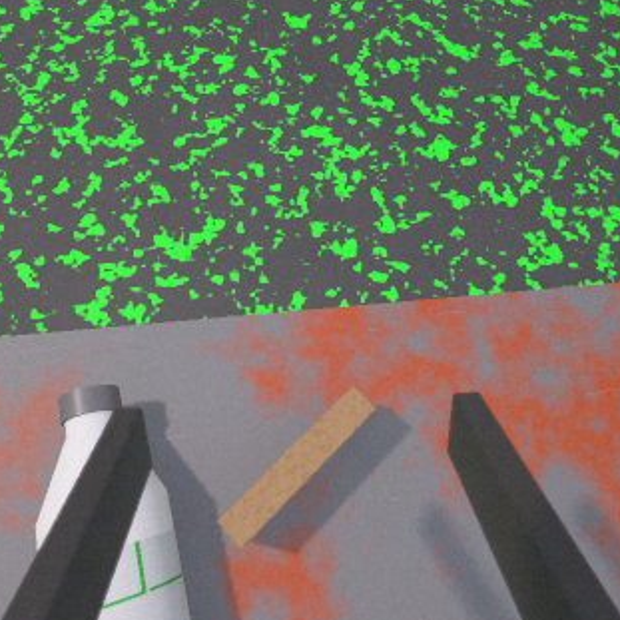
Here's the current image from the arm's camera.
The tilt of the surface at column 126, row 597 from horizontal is 25°.
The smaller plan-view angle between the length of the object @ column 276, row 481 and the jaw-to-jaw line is 42°.
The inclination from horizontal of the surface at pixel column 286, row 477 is 0°.
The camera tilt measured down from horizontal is 70°.
